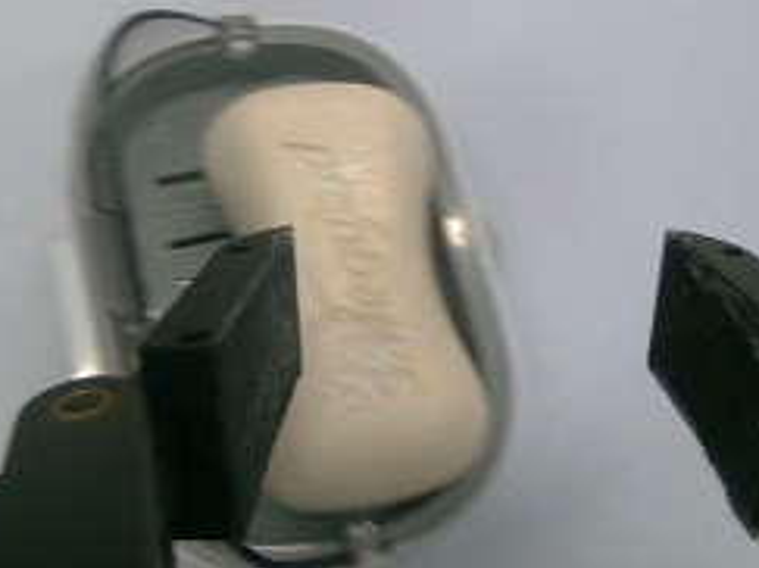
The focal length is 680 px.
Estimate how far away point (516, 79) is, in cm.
21.5
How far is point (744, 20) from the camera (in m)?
0.231
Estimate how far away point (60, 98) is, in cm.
19.6
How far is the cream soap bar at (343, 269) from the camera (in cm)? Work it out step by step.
Physical span ≈ 9.5 cm
Edges: (309, 86), (387, 503)
Span in the image = √((387 − 309)² + (503 − 86)²) = 424 px
Depth = focal length × physical span / span in the image = 680 × 9.5 / 424 = 15.2 cm
